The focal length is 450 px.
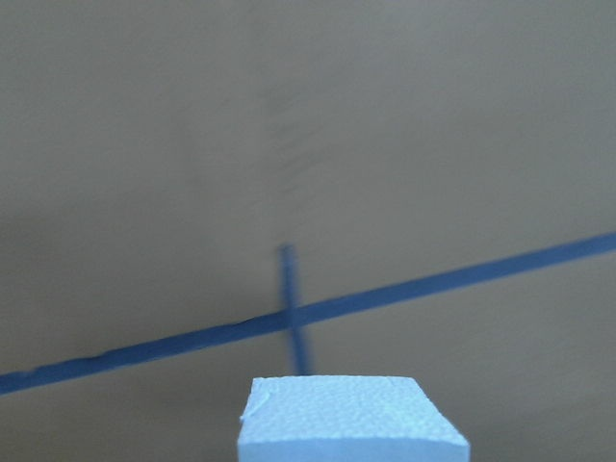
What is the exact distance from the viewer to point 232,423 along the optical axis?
225 mm

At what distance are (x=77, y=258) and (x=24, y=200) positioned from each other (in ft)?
0.128

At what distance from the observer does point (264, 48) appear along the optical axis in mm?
231

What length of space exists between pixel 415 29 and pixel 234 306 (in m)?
0.173

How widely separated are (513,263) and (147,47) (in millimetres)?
220

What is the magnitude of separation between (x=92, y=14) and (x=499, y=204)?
0.231 meters

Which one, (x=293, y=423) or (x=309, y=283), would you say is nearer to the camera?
(x=293, y=423)

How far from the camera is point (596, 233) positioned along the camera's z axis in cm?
24.0

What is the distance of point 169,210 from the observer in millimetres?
227

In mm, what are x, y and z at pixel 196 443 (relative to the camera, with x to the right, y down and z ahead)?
(-56, 105, 224)

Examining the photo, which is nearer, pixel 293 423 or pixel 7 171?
pixel 293 423

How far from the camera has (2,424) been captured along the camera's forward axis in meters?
0.219

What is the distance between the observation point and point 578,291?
0.239m

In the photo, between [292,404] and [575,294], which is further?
[575,294]

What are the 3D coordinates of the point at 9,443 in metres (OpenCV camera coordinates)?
(-0.147, 0.103, 0.218)

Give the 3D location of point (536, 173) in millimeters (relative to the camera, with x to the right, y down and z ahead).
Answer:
(122, -32, 239)

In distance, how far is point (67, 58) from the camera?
0.225 m

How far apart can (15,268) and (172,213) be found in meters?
0.081

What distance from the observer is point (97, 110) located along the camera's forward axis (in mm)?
226

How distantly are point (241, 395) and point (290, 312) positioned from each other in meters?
0.048

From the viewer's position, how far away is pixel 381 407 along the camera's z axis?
11.1 centimetres
